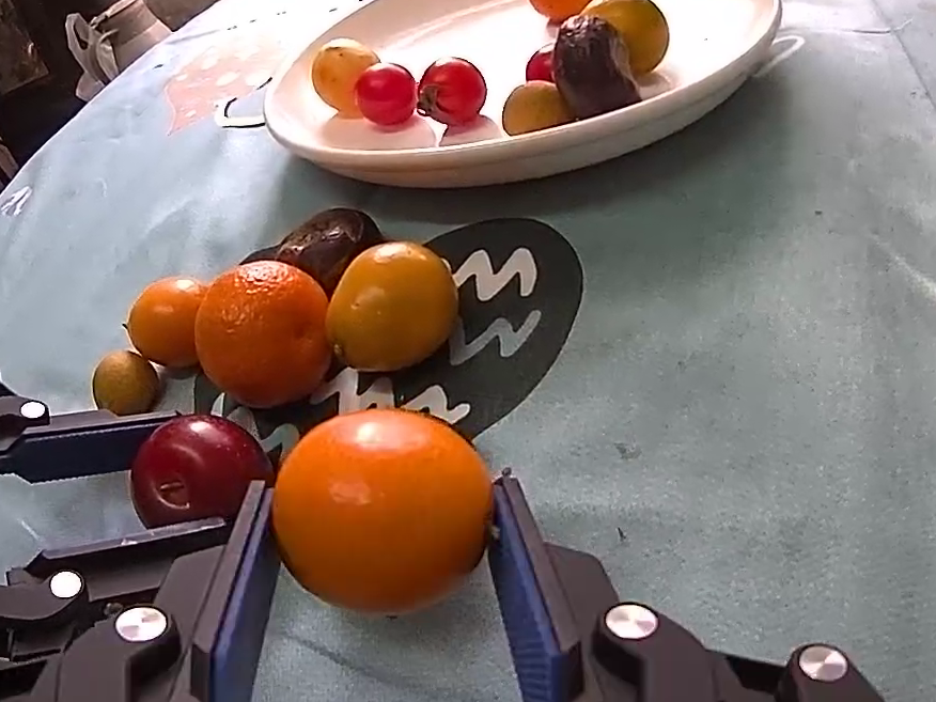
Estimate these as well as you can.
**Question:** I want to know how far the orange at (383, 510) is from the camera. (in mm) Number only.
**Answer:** 103

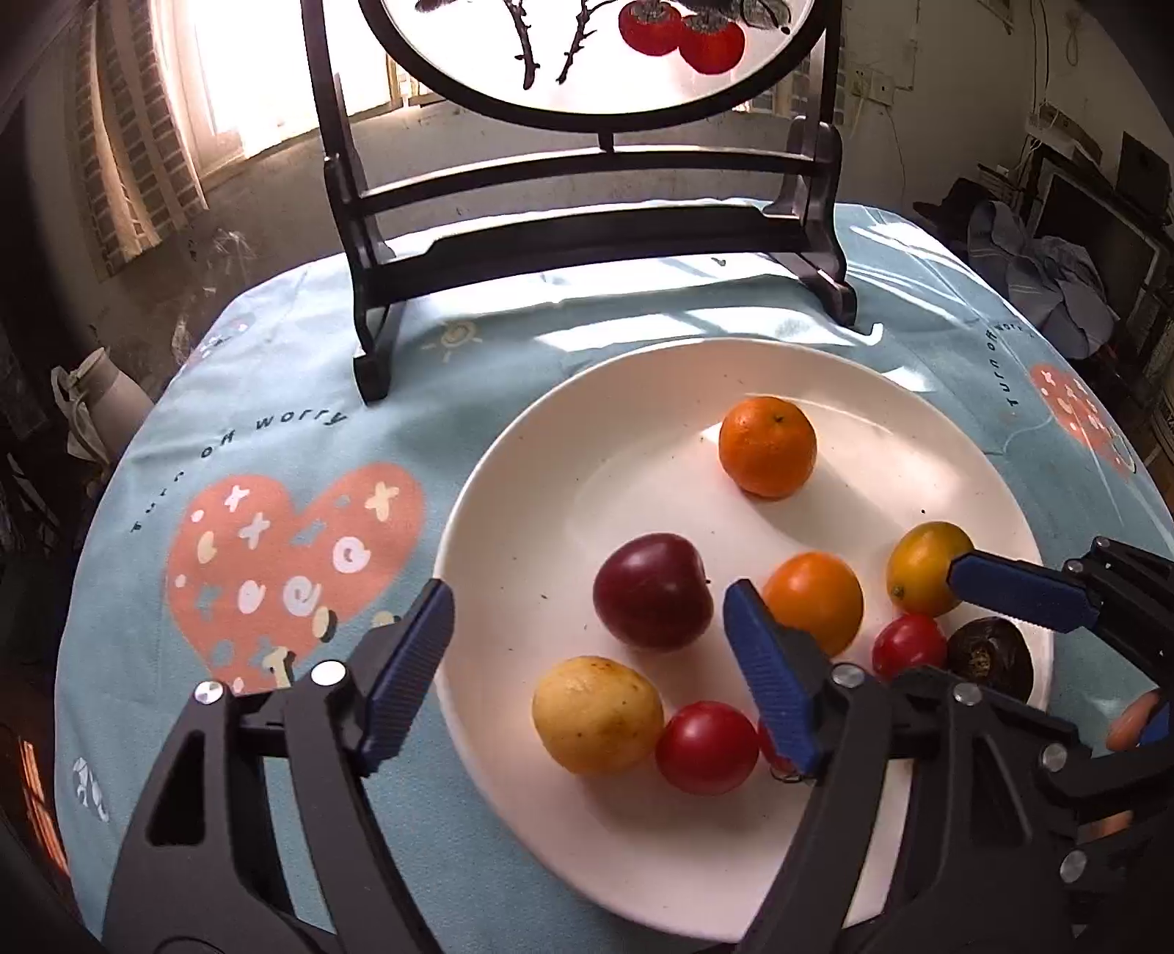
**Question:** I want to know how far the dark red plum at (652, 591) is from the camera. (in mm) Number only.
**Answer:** 129

